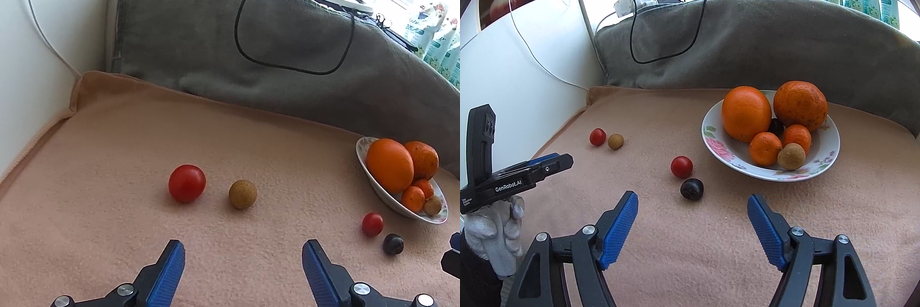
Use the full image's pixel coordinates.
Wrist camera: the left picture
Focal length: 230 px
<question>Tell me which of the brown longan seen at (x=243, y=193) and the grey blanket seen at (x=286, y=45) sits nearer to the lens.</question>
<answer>The brown longan.</answer>
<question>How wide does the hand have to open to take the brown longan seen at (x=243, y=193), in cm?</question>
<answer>2.5 centimetres.</answer>
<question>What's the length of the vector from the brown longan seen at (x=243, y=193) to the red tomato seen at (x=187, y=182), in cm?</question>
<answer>4.8 centimetres.</answer>
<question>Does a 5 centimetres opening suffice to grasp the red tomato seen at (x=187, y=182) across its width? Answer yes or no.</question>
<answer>Yes.</answer>
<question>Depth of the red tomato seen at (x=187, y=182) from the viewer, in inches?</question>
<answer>7.4 inches.</answer>
